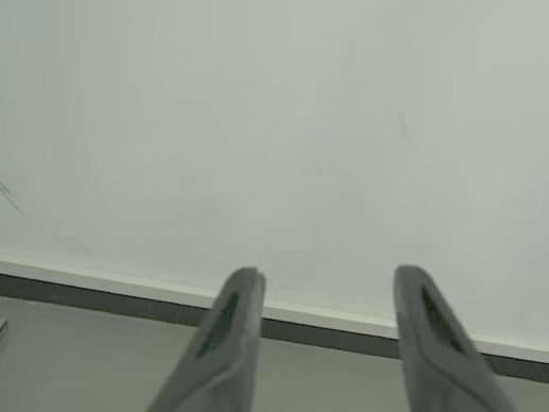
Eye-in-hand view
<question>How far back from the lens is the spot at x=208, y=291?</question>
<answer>about 75.4 centimeters</answer>
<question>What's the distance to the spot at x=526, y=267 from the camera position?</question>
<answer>about 68.6 centimeters</answer>
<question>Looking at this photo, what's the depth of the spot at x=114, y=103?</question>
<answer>about 63.2 centimeters</answer>
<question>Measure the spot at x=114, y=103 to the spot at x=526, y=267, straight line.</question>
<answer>about 57.2 centimeters</answer>
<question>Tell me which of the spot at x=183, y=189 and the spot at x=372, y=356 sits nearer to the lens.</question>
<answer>the spot at x=183, y=189</answer>
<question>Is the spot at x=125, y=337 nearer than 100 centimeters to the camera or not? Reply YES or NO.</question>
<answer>YES</answer>
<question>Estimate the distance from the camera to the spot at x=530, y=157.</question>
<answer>about 61.2 centimeters</answer>
